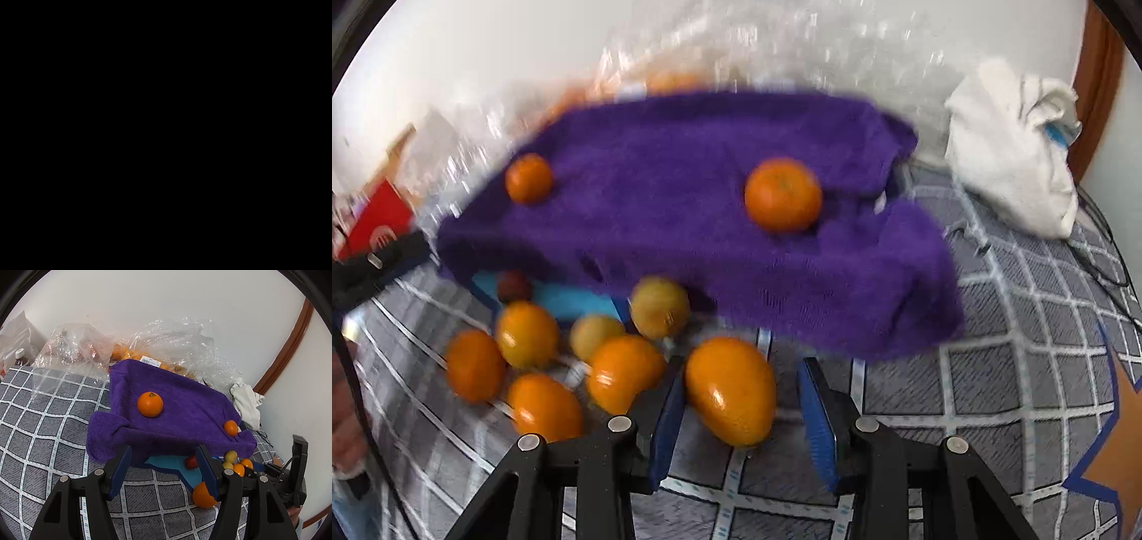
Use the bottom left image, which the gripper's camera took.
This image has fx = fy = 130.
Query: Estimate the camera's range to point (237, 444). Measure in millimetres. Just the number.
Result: 223
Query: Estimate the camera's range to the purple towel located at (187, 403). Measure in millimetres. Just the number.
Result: 310
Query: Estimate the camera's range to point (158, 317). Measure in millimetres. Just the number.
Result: 316
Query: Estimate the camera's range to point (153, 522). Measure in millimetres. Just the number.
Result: 102
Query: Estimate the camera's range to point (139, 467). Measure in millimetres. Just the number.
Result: 150
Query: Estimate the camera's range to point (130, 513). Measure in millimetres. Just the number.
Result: 100
